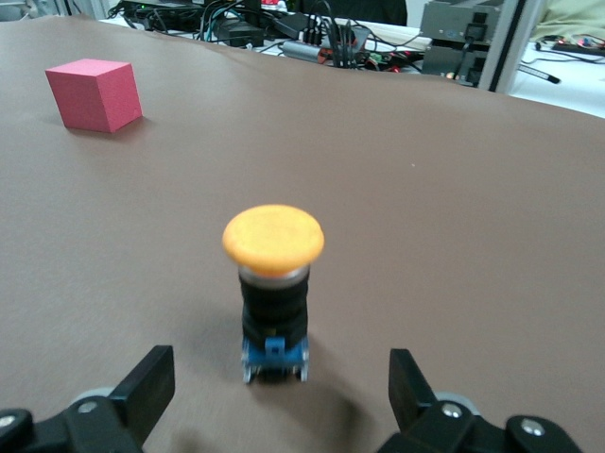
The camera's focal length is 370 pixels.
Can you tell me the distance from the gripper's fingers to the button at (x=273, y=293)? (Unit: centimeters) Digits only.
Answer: 4.8
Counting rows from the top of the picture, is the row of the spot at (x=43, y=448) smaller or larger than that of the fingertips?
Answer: larger
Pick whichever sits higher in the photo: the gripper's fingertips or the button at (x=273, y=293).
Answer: the button at (x=273, y=293)
